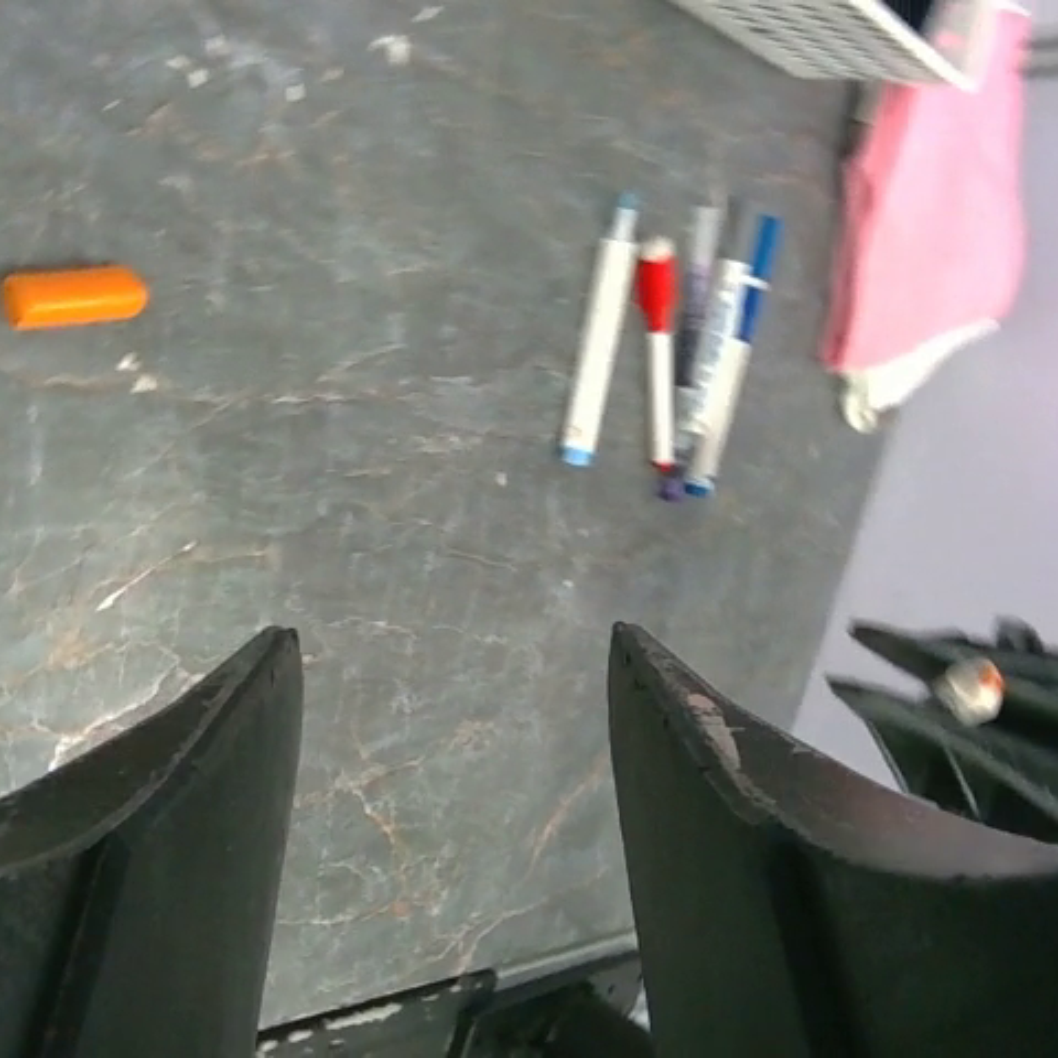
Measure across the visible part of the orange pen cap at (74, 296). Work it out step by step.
Real size ~ 3.3 cm
Edge pixels: (3, 302), (146, 290)
Size in the image = sqrt((146 - 3)**2 + (302 - 290)**2) = 144 px
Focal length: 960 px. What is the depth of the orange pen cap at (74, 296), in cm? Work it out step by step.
Distance = focal length * real size / size in the image = 960 * 3.3 / 144 = 22.0 cm
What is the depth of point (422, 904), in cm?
41.1
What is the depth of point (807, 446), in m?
0.615
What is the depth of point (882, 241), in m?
0.560
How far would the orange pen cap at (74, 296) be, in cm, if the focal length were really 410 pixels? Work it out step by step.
Distance = focal length * real size / size in the image = 410 * 3.3 / 144 = 9.4 cm
